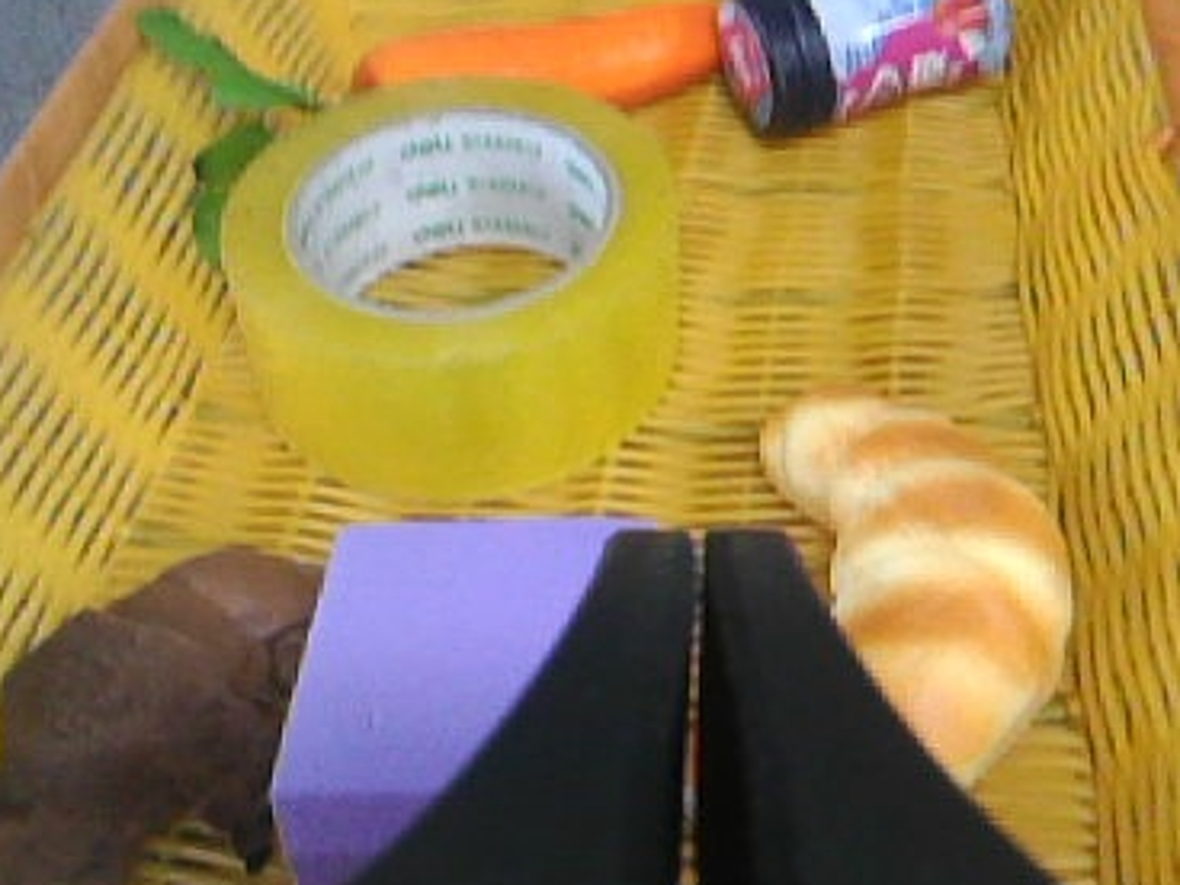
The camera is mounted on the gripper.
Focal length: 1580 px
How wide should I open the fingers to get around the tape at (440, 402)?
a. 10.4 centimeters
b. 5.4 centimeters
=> a
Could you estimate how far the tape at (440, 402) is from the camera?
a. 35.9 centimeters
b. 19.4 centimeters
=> a
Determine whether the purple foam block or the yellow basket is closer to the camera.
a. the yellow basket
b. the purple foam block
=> b
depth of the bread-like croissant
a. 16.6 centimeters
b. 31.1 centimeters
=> b
